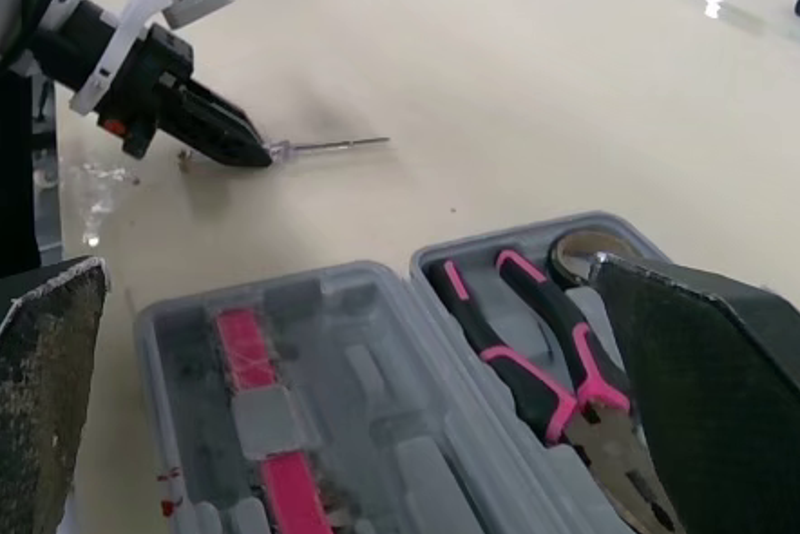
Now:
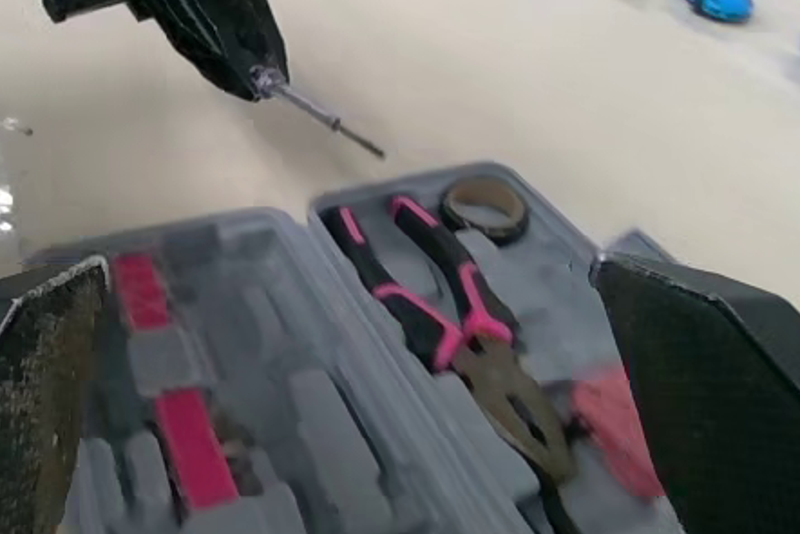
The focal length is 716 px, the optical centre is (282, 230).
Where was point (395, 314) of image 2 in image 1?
[504, 378]
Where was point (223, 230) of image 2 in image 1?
[325, 285]
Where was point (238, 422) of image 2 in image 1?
[343, 489]
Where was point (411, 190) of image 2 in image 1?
[518, 244]
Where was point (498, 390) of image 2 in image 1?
[617, 465]
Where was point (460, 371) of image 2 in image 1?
[575, 444]
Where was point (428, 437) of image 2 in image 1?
[541, 514]
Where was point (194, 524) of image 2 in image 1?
out of view
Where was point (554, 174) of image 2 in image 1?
[671, 224]
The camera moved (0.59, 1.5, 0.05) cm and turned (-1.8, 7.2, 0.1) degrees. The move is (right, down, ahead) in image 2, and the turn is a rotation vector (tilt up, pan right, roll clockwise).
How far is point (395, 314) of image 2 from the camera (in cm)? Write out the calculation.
Match in image 1: (504, 378)
Lens distortion: small
With the camera's turn undone = (504, 378) rotated by (1.8, -7.2, -0.1) degrees = (408, 350)
Parallax in y = 350 - 314 = 36 px
Pixels from centre = 350 - 230 = 120 px
Depth = (focal length * move down - pixels from centre * move ahead) / parallax = (716 * 1.5 - 120 * 0.05) / 36 = (1074 - 6) / 36 = 1068 / 36 = 29.7 cm
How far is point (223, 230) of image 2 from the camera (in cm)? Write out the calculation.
Match in image 1: (325, 285)
Lens distortion: small
With the camera's turn undone = (325, 285) rotated by (1.8, -7.2, -0.1) degrees = (235, 262)
Parallax in y = 262 - 230 = 32 px
Pixels from centre = 262 - 230 = 32 px
Depth = (focal length * move down - pixels from centre * move ahead) / parallax = (716 * 1.5 - 32 * 0.05) / 32 = (1074 - 1.6) / 32 = 1072.4 / 32 = 33.5 cm
